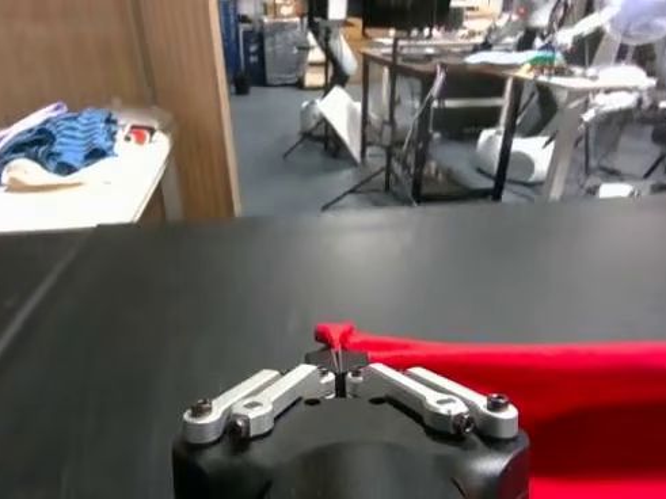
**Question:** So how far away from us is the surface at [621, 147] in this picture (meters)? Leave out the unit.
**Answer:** 3.43

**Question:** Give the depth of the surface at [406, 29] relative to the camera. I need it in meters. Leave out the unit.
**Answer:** 2.01

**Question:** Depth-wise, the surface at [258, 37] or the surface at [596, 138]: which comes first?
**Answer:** surface at [596, 138]

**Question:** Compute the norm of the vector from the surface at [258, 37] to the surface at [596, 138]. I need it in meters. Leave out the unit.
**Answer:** 4.52

